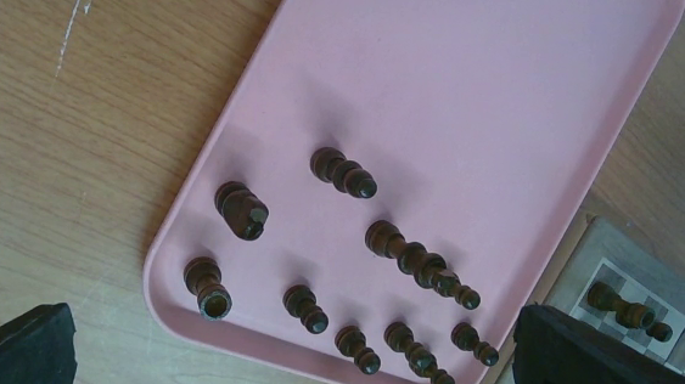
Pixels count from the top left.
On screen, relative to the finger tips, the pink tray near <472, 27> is higher.
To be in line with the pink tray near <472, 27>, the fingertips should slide 0.092 m right.
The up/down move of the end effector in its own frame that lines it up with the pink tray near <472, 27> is 0.032 m up.
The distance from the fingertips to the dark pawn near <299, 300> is 0.141 m.
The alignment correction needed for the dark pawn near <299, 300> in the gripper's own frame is 0.003 m right and 0.088 m down.
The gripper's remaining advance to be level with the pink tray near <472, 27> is 0.180 m.
